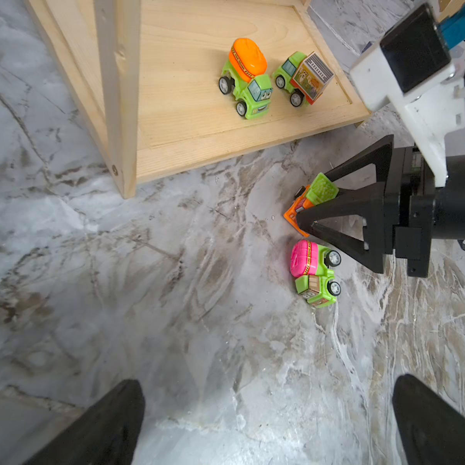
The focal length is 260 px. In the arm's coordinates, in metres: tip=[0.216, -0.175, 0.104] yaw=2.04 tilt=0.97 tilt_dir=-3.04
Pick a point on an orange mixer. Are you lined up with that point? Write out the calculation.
Orange mixer: pixel (247, 75)
Going straight down, the gripper lands at: (201, 378)
Offset right in the image ≈ 0.002 m
Offset up in the image ≈ 0.210 m
Image right, in the arm's axes = (cos(yaw), sin(yaw)) = (cos(2.04), sin(2.04)) = (-0.452, 0.892)
Image up, in the arm's axes = (-sin(yaw), cos(yaw)) = (-0.892, -0.452)
Move = offset right × image right + offset up × image up = 0.002 × (-0.452, 0.892) + 0.210 × (-0.892, -0.452) = (-0.188, -0.093) m
Goal = tip + move = (0.216, -0.175) + (-0.188, -0.093) = (0.028, -0.268) m
Length of the move = √((-0.188)² + (-0.093)²) = 0.210 m
Lined up (within 0.02 m)? 0.210 ≥ 0.02, so no
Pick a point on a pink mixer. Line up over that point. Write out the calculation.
Pink mixer: pixel (312, 273)
Going straight down, the gripper lands at: (201, 378)
Offset right in the image ≈ 0.077 m
Offset up in the image ≈ 0.071 m
Image right, in the arm's axes = (cos(yaw), sin(yaw)) = (cos(2.04), sin(2.04)) = (-0.452, 0.892)
Image up, in the arm's axes = (-sin(yaw), cos(yaw)) = (-0.892, -0.452)
Move = offset right × image right + offset up × image up = 0.077 × (-0.452, 0.892) + 0.071 × (-0.892, -0.452) = (-0.098, 0.037) m
Goal = tip + move = (0.216, -0.175) + (-0.098, 0.037) = (0.118, -0.138) m
Length of the move = √((-0.098)² + 0.037²) = 0.105 m
Already lined up (within 0.02 m)? 0.105 ≥ 0.02, so no
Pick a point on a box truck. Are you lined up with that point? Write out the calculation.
Box truck: pixel (305, 78)
Going straight down, the gripper lands at: (201, 378)
Offset right in the image ≈ 0.061 m
Offset up in the image ≈ 0.243 m
Image right, in the arm's axes = (cos(yaw), sin(yaw)) = (cos(2.04), sin(2.04)) = (-0.452, 0.892)
Image up, in the arm's axes = (-sin(yaw), cos(yaw)) = (-0.892, -0.452)
Move = offset right × image right + offset up × image up = 0.061 × (-0.452, 0.892) + 0.243 × (-0.892, -0.452) = (-0.244, -0.055) m
Goal = tip + move = (0.216, -0.175) + (-0.244, -0.055) = (-0.028, -0.230) m
Length of the move = √((-0.244)² + (-0.055)²) = 0.250 m
Lined up (within 0.02 m)? 0.250 ≥ 0.02, so no
